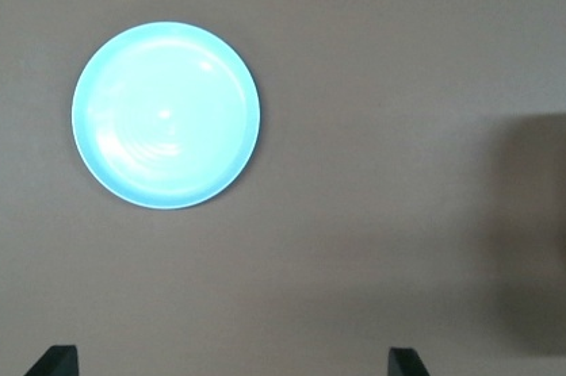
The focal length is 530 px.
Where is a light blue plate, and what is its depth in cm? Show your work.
Location: (167, 112)
Edge pixels: (99, 49), (231, 181)
Size in pixels = √((231 − 99)² + (181 − 49)²) = 187 px
Physical size ≈ 18.5 cm
Depth = focal length × physical size / size in pixels = 530 × 18.5 / 187 = 52.4 cm
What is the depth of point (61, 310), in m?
0.529
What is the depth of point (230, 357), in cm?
53.7
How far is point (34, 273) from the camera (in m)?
0.529
